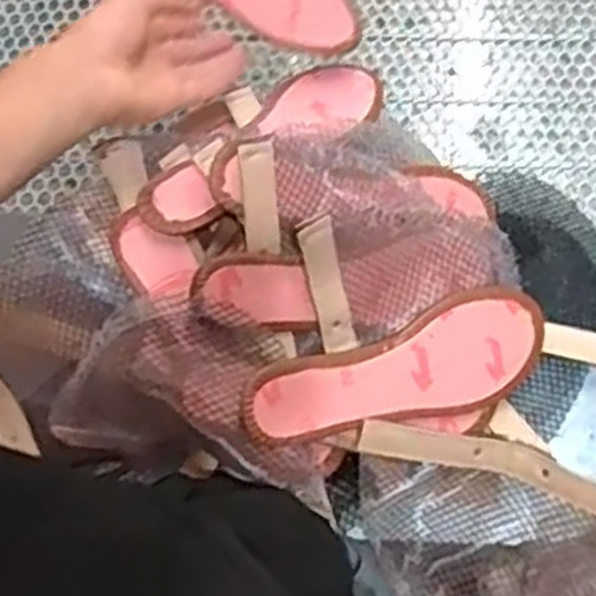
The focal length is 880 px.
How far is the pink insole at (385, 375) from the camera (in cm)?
62.7
